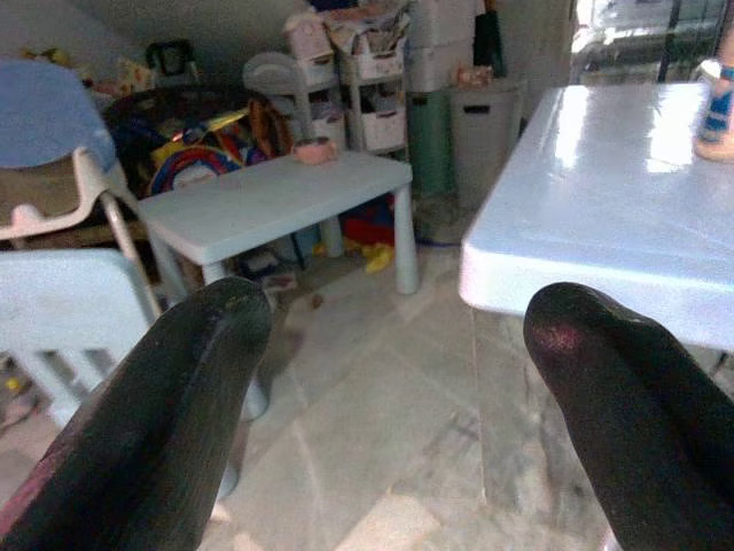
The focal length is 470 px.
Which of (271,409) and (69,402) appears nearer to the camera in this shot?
(69,402)

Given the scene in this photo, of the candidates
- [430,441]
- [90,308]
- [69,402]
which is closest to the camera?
[90,308]

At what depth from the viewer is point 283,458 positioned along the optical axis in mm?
1014

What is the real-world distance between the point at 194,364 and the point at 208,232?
1038 mm

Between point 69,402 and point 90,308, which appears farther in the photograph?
point 69,402

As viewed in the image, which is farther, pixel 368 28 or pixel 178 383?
pixel 368 28

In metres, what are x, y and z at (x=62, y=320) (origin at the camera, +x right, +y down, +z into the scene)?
(-0.440, 0.066, 0.655)

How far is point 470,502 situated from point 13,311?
0.837 metres

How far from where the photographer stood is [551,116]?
26.99 inches

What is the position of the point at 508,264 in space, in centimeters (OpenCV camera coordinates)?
(8.6, -0.6, 29.5)

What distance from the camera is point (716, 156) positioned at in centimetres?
43.2

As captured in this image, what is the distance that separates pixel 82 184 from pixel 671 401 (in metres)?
1.302

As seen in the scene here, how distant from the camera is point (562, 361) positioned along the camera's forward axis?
3.53 inches

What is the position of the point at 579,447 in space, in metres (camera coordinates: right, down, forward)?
(0.038, 0.031, 0.085)

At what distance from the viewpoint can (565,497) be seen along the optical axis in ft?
2.845

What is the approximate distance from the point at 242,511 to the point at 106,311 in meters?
0.517

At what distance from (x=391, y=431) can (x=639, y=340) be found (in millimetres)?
1037

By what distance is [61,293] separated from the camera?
0.623 meters

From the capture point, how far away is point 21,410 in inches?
47.29

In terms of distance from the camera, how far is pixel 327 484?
95.3 centimetres

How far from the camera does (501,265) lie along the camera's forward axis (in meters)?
0.296

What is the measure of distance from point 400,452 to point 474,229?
77.8 cm

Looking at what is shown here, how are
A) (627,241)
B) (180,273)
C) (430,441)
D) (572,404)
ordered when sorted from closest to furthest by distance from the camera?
(572,404), (627,241), (430,441), (180,273)
